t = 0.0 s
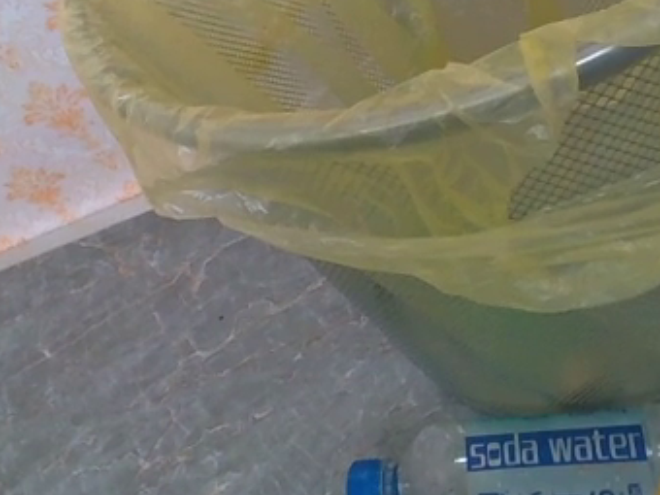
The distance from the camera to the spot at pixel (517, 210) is 19.2cm.
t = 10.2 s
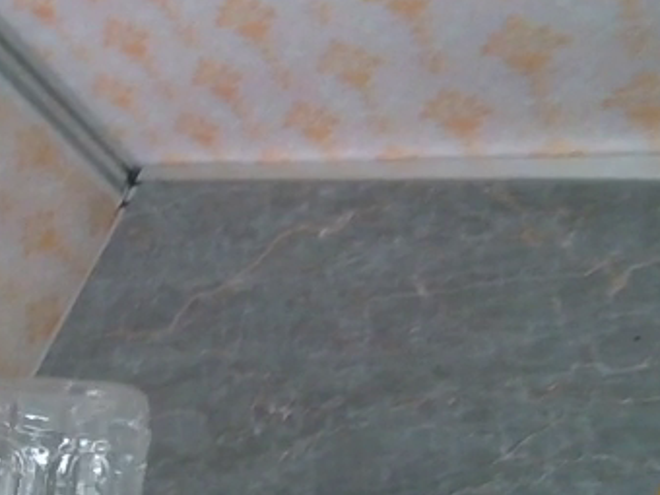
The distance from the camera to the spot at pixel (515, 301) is 54.2cm.
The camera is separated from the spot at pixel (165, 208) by 78.4cm.
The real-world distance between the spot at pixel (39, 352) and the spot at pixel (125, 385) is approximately 20.2cm.
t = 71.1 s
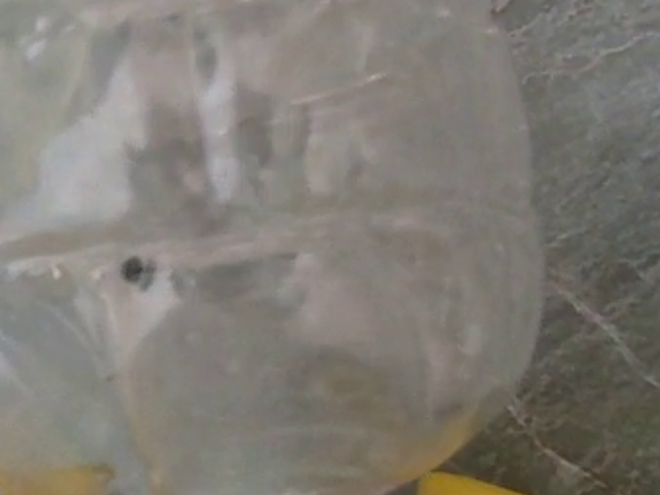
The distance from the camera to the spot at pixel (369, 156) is 7.3cm.
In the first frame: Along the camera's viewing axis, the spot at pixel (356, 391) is 45.8cm out.
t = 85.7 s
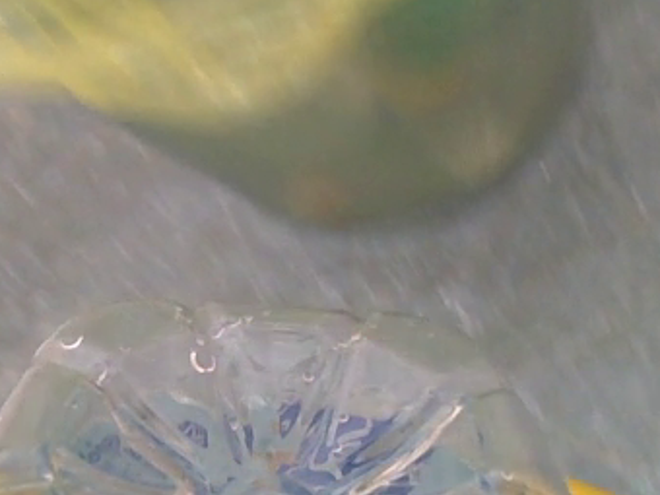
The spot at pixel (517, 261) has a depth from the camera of 35.5cm.
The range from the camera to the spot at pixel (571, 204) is 35.4cm.
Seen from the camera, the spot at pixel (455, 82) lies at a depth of 27.3cm.
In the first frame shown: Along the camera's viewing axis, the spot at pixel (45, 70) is 53.9cm out.
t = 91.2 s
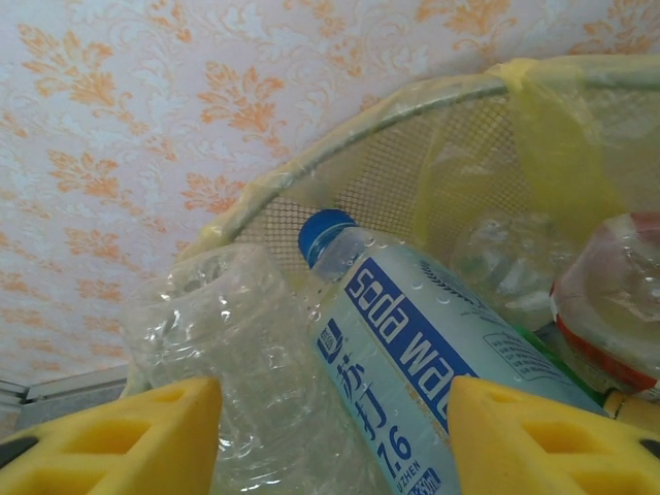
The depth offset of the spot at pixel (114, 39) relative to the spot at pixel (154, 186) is -9.4cm.
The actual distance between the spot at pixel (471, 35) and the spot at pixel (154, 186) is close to 24.2cm.
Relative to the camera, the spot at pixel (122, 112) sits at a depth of 25.4cm.
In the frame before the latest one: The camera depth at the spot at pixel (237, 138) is 29.0cm.
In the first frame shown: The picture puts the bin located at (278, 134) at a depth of 17.9cm.
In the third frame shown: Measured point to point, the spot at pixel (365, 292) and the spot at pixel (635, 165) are 4.1cm apart.
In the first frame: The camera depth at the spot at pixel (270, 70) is 37.7cm.
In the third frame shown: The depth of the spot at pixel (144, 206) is 6.8cm.
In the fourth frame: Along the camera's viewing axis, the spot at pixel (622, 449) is 31.9cm out.
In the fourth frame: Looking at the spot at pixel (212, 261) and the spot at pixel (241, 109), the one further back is the spot at pixel (212, 261).
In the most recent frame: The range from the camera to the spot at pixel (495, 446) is 6.8cm.
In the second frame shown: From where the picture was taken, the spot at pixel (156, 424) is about 62.0cm away.
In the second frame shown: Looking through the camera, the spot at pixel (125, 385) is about 66.2cm away.
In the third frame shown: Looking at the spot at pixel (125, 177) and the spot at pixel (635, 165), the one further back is the spot at pixel (635, 165).
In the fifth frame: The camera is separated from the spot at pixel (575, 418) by 7.0cm.
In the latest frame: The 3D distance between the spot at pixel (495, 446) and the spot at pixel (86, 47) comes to 26.4cm.
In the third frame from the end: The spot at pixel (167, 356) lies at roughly 6.7cm from the camera.
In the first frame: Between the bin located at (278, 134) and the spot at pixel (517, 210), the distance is 6.2cm.
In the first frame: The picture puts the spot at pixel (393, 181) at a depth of 18.5cm.
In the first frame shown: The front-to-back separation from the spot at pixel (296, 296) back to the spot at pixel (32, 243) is 15.1cm.
